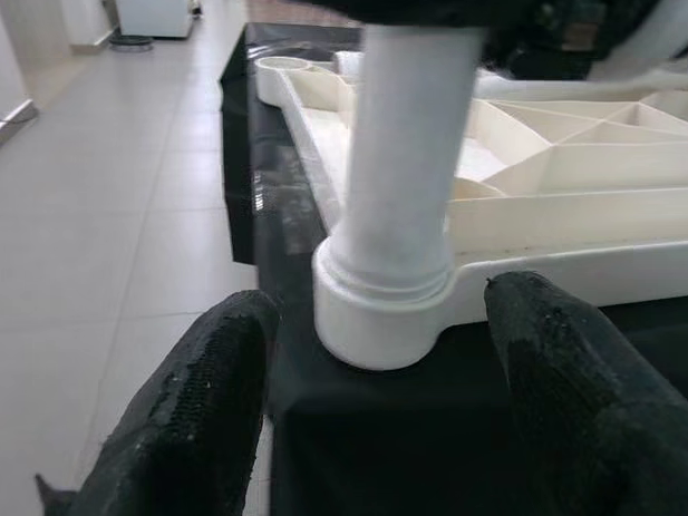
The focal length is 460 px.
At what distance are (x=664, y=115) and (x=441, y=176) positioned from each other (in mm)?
300

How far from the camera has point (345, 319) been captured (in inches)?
7.00

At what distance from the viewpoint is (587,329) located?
69 mm

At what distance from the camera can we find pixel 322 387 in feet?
0.604

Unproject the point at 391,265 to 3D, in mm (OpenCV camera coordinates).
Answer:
(18, 3, 164)

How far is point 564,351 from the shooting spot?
67mm

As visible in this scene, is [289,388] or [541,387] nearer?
[541,387]

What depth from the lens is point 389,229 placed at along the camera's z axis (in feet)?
0.513

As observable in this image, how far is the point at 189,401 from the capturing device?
0.210 feet

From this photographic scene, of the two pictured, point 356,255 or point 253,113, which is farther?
point 253,113

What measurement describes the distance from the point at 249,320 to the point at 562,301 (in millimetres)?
55

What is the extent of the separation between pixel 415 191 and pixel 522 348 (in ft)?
0.261

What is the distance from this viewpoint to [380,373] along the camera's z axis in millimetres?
190

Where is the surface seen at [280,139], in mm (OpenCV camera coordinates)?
(-53, -101, 394)

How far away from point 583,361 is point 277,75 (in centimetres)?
40.6

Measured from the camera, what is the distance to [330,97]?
0.417 metres

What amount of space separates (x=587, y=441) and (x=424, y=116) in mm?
98

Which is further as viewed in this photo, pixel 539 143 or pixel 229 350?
pixel 539 143

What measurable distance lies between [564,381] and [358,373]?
132mm

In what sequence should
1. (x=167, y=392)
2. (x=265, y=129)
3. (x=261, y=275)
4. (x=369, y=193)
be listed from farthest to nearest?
(x=265, y=129) > (x=261, y=275) > (x=369, y=193) > (x=167, y=392)

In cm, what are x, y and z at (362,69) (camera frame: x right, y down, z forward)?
(0.6, -5.6, 13.6)

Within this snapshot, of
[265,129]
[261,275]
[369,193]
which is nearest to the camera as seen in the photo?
[369,193]

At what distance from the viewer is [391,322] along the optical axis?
172 millimetres
